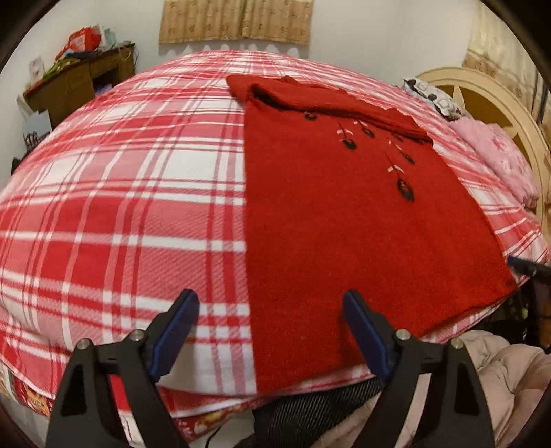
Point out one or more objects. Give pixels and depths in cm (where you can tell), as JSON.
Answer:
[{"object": "cream headboard", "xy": [488, 103]}, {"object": "wooden desk", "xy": [79, 86]}, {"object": "sweater", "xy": [344, 214], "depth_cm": 15.4}, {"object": "curtain", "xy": [238, 20]}, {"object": "thick band", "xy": [327, 100]}, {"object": "bed", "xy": [120, 206], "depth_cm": 12.8}]

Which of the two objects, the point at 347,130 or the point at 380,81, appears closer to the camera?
the point at 347,130

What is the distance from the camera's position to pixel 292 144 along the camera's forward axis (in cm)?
19.9

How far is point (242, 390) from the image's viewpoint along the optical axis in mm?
88

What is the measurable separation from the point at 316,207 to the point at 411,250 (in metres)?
0.09

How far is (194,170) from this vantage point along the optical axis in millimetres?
161

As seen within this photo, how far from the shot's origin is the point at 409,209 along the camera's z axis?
171mm

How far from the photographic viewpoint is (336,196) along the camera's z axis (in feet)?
0.54

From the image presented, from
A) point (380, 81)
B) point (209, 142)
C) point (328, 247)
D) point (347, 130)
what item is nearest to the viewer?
point (328, 247)

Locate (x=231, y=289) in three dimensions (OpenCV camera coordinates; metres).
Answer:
(-0.021, 0.030, 0.114)

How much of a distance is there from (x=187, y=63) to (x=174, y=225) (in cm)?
72.6

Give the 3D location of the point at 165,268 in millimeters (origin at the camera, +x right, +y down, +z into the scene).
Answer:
(-61, 20, 112)

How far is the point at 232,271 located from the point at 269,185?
7.5 cm

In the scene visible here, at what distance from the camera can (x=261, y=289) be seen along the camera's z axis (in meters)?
0.12

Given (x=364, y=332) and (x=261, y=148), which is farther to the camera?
(x=261, y=148)

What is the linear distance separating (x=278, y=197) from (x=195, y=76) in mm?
451

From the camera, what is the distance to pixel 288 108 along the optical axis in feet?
0.85

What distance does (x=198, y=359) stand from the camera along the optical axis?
0.09 m
